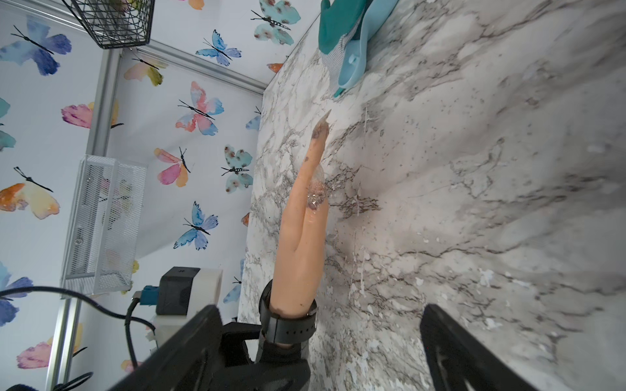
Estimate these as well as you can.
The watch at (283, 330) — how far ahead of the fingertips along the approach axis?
5.5 cm along the approach axis.
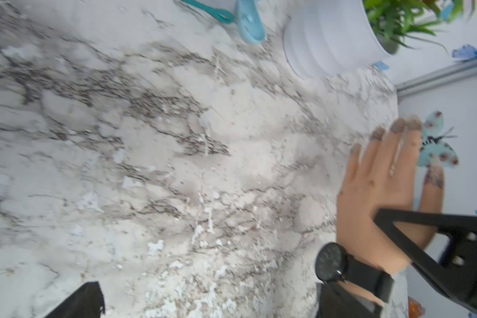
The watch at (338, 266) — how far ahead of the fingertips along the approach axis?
9.5 cm along the approach axis.
